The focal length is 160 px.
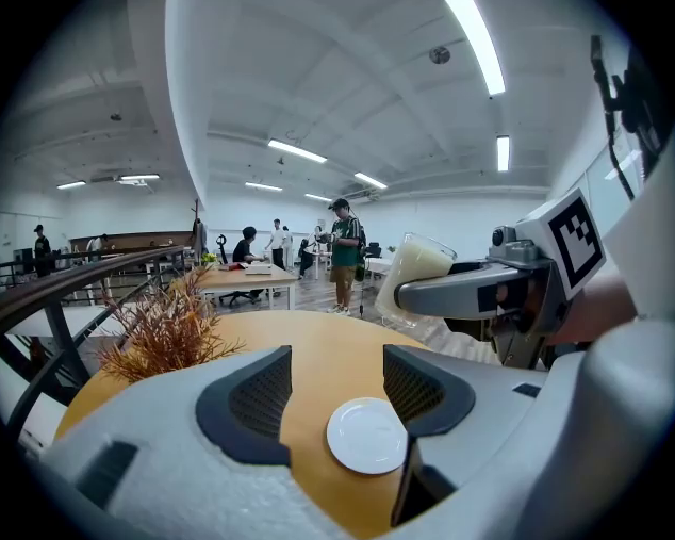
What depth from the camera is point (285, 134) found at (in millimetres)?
2954

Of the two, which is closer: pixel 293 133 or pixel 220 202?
pixel 293 133

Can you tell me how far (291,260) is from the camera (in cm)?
565.6

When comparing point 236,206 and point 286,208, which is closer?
point 236,206

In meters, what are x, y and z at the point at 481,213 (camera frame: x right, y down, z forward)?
(4.076, -1.593, 3.497)

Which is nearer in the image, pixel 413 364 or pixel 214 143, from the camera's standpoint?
pixel 413 364

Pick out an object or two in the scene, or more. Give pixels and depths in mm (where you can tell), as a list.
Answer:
- dish (366,437)
- cup (414,277): 128 mm

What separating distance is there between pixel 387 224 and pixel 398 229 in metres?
0.528

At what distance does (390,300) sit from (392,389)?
0.233 feet

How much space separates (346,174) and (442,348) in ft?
16.600

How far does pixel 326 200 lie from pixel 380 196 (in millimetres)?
2376

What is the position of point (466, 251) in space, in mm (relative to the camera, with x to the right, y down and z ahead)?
(3675, -511, 3836)

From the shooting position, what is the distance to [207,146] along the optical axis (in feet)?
9.047

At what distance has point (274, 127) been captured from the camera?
2677mm

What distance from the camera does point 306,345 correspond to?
485mm

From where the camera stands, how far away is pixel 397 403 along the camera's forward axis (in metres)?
0.074

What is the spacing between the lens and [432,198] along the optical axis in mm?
4495

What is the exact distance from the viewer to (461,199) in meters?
3.866
